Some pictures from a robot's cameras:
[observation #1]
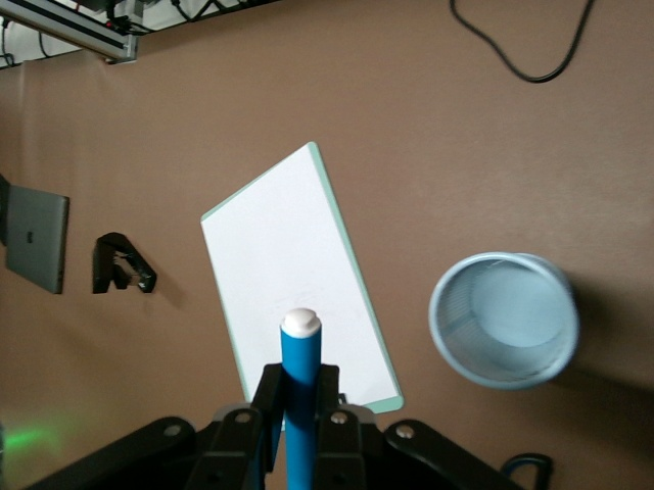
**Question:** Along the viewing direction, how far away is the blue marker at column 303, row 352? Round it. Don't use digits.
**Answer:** fourteen centimetres

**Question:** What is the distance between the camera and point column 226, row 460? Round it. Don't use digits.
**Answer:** nine centimetres

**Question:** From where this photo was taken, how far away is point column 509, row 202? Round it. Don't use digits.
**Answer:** thirty-four centimetres

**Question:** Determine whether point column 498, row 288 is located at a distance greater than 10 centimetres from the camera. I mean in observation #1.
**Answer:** yes

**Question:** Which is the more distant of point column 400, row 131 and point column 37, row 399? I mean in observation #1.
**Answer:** point column 37, row 399

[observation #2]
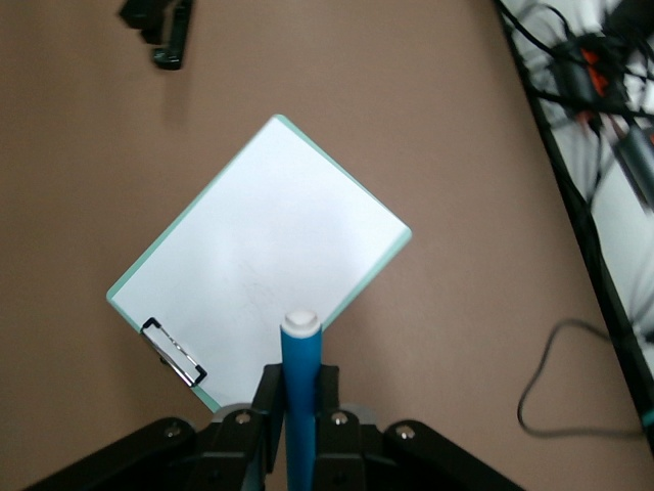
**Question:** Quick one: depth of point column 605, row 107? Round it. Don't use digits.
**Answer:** forty-one centimetres

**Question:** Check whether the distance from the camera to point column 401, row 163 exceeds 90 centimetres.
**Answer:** no

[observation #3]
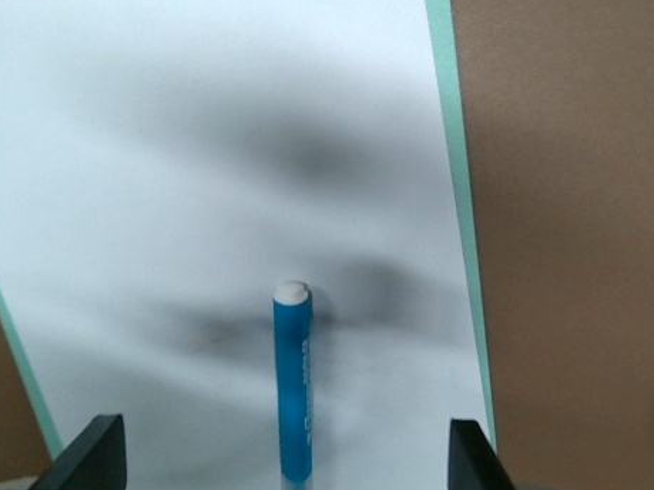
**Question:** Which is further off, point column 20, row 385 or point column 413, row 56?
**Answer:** point column 20, row 385

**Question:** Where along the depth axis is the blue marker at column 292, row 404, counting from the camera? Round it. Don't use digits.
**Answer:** twenty-five centimetres

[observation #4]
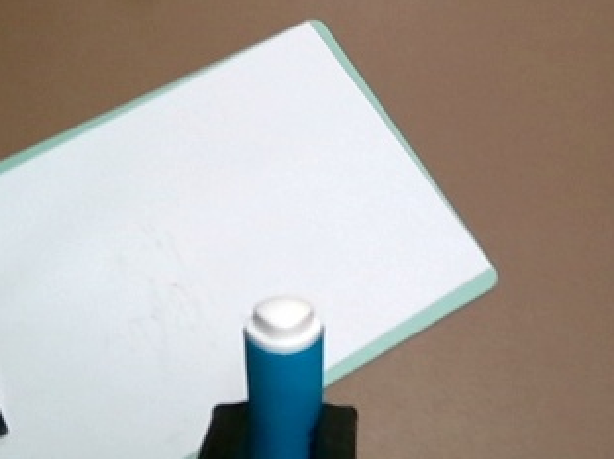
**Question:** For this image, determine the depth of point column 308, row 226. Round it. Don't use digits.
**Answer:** forty-six centimetres

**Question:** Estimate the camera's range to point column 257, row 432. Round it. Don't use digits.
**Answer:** sixteen centimetres

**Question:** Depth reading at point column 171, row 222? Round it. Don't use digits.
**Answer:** forty-seven centimetres

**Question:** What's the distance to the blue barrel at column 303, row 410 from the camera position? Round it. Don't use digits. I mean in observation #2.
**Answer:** sixteen centimetres

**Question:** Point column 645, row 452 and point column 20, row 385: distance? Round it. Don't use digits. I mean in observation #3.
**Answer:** thirty-one centimetres

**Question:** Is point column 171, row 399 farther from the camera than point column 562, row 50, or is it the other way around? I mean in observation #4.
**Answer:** point column 562, row 50

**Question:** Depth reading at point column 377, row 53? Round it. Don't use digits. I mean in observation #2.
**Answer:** forty-nine centimetres

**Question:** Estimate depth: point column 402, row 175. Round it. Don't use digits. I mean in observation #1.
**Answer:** forty centimetres

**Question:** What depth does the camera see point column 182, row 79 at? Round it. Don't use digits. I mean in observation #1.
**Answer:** sixty-one centimetres

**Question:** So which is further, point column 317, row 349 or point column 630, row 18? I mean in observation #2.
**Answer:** point column 630, row 18

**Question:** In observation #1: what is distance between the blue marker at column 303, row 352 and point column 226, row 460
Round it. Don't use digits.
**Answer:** five centimetres

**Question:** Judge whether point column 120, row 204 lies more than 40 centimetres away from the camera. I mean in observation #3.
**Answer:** no

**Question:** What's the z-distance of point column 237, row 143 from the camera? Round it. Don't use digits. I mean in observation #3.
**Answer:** twenty-three centimetres

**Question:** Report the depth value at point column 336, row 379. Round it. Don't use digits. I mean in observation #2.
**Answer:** fifteen centimetres

